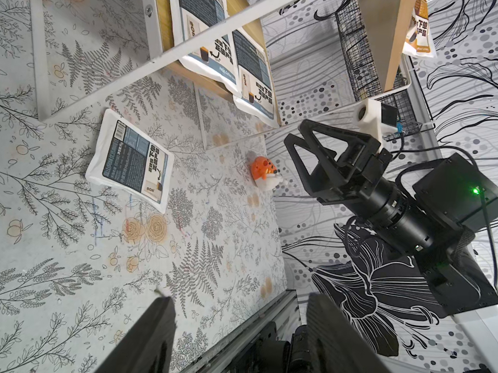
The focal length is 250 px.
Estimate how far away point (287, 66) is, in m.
0.923
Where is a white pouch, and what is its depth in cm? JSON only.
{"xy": [131, 164], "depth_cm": 32.8}
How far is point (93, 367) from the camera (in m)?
0.247
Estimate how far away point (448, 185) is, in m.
0.279
